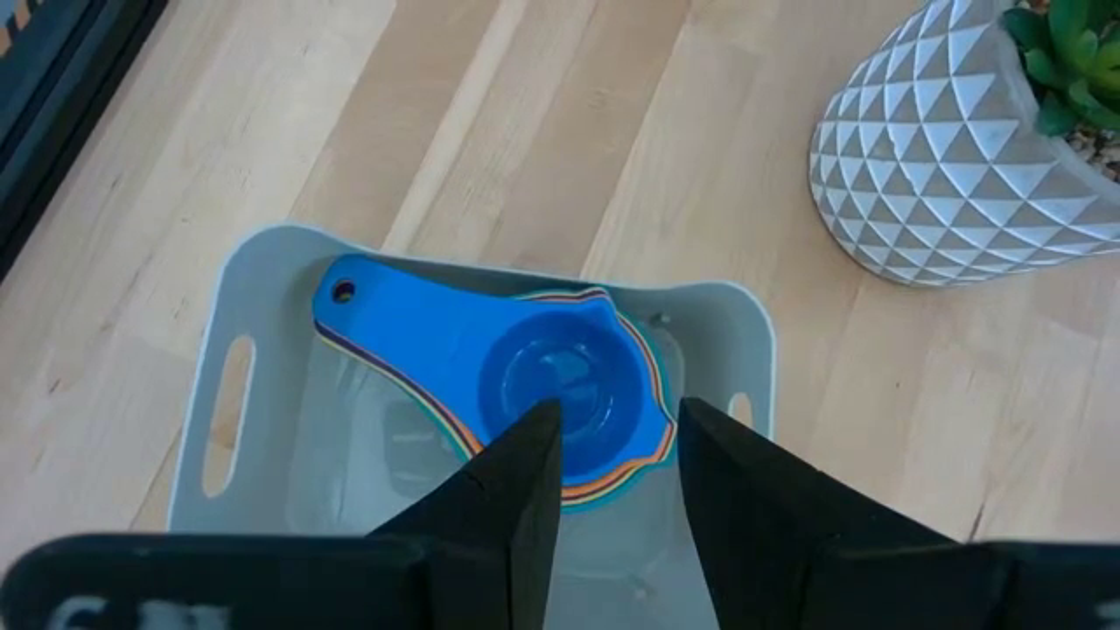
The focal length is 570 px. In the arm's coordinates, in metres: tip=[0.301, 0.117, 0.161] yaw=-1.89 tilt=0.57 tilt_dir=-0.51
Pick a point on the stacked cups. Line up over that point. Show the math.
Stacked cups: pixel (560, 378)
Where the gripper would land: (546, 433)
Offset right in the picture ≈ 0.000 m
Offset up in the picture ≈ 0.019 m
Picture right, in the arm's axes = (cos(yaw), sin(yaw)) = (cos(-1.89), sin(-1.89)) = (-0.314, -0.949)
Picture up, in the arm's axes = (-sin(yaw), cos(yaw)) = (0.949, -0.314)
Move = offset right × picture right + offset up × picture up = 0.000 × (-0.314, -0.949) + 0.019 × (0.949, -0.314) = (0.018, -0.006) m
New position = tip + move = (0.301, 0.117) + (0.018, -0.006) = (0.319, 0.111) m
Distance to move = √(0.018² + (-0.006)²) = 0.019 m
Lined up before the move (within 0.02 m)? 0.019 < 0.02, so yes
